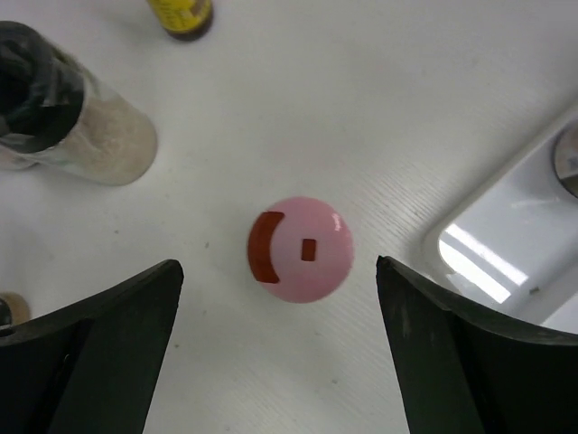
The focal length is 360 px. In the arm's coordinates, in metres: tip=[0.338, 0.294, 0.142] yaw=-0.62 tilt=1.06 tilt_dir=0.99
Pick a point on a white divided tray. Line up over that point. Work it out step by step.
White divided tray: at (504, 249)
Going straight down, the gripper lands at: (280, 266)
Error right in the image: about 0.145 m
Error up in the image: about 0.014 m
Image right, in the arm's axes = (cos(yaw), sin(yaw)) = (cos(-0.62), sin(-0.62)) = (0.814, -0.581)
Image up, in the arm's axes = (-sin(yaw), cos(yaw)) = (0.581, 0.814)
Move = error right * image right + error up * image up = 0.145 * (0.814, -0.581) + 0.014 * (0.581, 0.814) = (0.126, -0.073) m
Target = tip + move = (0.338, 0.294) + (0.126, -0.073) = (0.464, 0.221) m
Length of the move = sqrt(0.126^2 + (-0.073)^2) = 0.146 m
Lined up before the move (within 0.02 m)? 0.146 >= 0.02, so no
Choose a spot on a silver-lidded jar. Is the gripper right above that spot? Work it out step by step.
Silver-lidded jar: at (65, 121)
Going straight down, the gripper lands at: (280, 266)
Error right in the image: about -0.112 m
Error up in the image: about 0.076 m
Image right, in the arm's axes = (cos(yaw), sin(yaw)) = (cos(-0.62), sin(-0.62)) = (0.814, -0.581)
Image up, in the arm's axes = (-sin(yaw), cos(yaw)) = (0.581, 0.814)
Move = error right * image right + error up * image up = -0.112 * (0.814, -0.581) + 0.076 * (0.581, 0.814) = (-0.047, 0.127) m
Target = tip + move = (0.338, 0.294) + (-0.047, 0.127) = (0.291, 0.421) m
Length of the move = sqrt((-0.047)^2 + 0.127^2) = 0.135 m
Lined up (within 0.02 m)? 0.135 >= 0.02, so no
